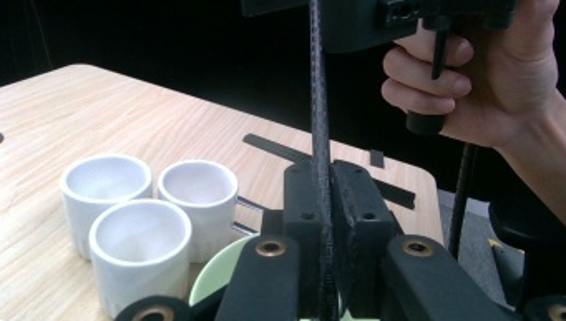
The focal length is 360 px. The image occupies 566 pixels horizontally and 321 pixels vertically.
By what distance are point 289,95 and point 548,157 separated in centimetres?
95.8

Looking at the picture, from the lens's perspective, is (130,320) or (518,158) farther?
(518,158)

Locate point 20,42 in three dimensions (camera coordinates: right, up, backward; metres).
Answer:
(-0.932, 0.419, -1.294)

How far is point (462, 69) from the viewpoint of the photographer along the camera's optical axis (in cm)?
22.5

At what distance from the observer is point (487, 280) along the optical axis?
52.34 inches

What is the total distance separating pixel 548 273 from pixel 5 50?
1.629 m

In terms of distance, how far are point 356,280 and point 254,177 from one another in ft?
1.176

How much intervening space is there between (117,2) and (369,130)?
37.50 inches

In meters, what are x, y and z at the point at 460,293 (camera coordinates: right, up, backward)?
(0.030, -0.022, -0.059)

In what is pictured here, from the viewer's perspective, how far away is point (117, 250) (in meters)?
0.259

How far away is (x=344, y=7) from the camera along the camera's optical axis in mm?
121

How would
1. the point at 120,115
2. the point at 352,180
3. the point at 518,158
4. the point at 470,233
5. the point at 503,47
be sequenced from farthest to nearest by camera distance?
the point at 470,233, the point at 120,115, the point at 518,158, the point at 503,47, the point at 352,180

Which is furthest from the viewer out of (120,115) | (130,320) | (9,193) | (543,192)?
(120,115)

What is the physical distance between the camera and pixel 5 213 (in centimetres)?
31.4

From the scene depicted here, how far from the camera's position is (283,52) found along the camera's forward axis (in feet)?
3.666

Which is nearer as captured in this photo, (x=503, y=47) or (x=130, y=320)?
(x=130, y=320)

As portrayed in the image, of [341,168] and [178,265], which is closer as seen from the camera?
[341,168]

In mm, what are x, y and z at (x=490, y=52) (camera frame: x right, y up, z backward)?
(117, 61, -201)

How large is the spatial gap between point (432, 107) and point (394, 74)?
1.19 inches

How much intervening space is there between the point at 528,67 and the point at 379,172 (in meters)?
0.318

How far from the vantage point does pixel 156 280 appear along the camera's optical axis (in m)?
0.228

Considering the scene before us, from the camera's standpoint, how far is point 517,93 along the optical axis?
0.686 feet

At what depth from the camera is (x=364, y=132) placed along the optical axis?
1.172 metres
